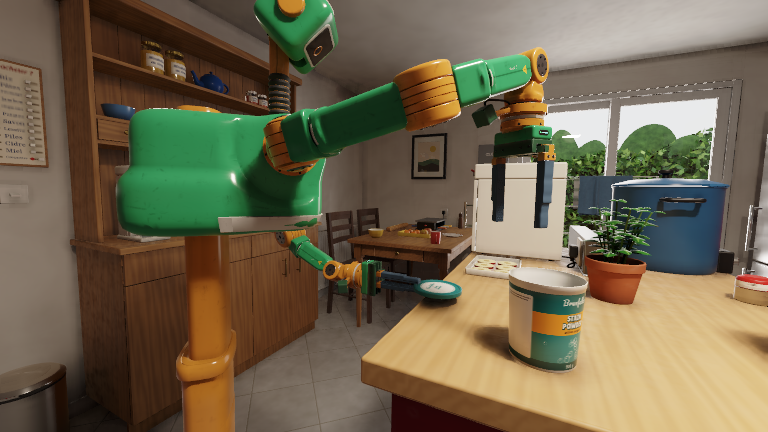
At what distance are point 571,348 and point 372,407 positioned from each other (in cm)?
150.2

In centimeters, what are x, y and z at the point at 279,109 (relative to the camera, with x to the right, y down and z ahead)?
(-21.1, -21.5, 61.0)

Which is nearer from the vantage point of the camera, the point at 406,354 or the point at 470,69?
the point at 470,69

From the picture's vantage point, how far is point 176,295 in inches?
58.49

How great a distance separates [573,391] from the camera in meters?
0.382

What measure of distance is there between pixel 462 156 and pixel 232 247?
253.2 centimetres

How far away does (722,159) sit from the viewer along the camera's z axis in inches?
97.21

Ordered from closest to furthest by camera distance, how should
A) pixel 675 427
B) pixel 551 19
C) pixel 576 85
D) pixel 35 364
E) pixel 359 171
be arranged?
pixel 675 427
pixel 35 364
pixel 551 19
pixel 576 85
pixel 359 171

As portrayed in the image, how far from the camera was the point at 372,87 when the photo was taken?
3473 mm

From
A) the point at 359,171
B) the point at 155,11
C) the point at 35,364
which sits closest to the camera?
the point at 35,364

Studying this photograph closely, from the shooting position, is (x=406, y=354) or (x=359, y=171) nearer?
(x=406, y=354)

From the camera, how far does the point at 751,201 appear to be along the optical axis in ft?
7.864

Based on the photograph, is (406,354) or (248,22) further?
(248,22)

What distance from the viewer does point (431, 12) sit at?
6.558 feet

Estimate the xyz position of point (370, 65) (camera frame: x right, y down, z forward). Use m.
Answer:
(-0.128, -1.427, 2.862)

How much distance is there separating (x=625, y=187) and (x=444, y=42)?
1894 millimetres

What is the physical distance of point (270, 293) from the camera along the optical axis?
202.7cm

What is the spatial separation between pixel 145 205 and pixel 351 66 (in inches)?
111.24

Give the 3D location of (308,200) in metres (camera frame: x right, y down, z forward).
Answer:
(-0.136, -0.028, 0.542)

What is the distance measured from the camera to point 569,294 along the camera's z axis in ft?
1.326

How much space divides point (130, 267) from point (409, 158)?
288.0 cm

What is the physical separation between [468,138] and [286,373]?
9.179ft

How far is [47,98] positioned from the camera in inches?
54.51
